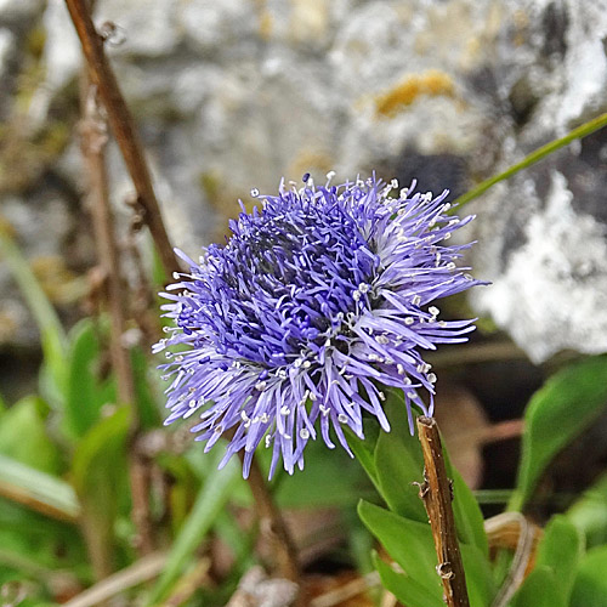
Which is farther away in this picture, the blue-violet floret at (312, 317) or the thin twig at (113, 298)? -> thin twig
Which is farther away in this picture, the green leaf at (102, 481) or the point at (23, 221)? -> point at (23, 221)
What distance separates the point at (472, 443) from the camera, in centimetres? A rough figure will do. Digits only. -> 10
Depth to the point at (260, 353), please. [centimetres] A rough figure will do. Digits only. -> 7
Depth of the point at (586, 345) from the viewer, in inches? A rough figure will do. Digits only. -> 4
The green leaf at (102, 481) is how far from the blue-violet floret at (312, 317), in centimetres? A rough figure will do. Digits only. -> 4
